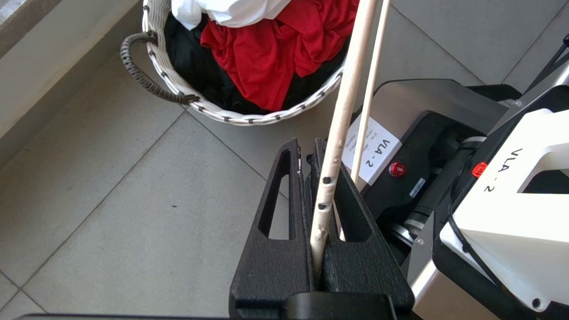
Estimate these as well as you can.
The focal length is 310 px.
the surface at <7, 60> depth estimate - 56.2 cm.
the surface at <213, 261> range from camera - 77.1 cm.
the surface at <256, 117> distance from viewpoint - 48.6 cm.
